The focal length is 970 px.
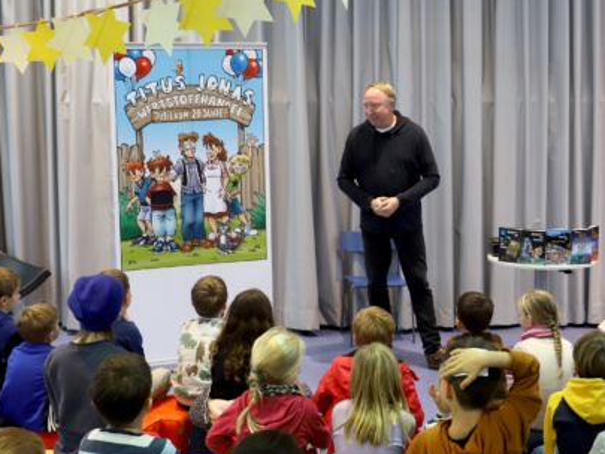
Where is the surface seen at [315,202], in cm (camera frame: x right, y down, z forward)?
(10, -18, 697)

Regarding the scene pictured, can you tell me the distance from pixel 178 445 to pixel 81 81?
3.71 m

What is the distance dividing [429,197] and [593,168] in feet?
3.96

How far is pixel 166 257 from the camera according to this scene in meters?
5.65

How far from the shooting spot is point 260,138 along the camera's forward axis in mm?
5734

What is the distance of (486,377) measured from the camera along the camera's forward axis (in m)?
2.30

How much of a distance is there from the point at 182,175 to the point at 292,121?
143 cm

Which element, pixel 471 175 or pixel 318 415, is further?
pixel 471 175

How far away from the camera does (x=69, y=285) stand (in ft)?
23.7

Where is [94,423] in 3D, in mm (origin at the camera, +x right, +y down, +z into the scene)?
(-695, 660, 3327)

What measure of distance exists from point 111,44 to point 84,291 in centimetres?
119

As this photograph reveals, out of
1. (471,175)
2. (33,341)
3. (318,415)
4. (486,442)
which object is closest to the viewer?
(486,442)

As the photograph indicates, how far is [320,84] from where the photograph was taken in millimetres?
6887

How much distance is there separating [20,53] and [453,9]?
3185 mm

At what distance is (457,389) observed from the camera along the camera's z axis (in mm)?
2300

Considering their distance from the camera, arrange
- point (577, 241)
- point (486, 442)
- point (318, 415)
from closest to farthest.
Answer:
point (486, 442) < point (318, 415) < point (577, 241)

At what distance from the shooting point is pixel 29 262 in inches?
287

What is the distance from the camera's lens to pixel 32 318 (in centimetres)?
383

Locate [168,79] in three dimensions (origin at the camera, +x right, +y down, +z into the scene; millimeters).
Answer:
(-747, -821, 5505)

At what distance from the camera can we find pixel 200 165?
221 inches

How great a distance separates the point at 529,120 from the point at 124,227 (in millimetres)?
2986

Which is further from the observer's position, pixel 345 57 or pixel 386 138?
pixel 345 57

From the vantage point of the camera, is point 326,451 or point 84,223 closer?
point 326,451
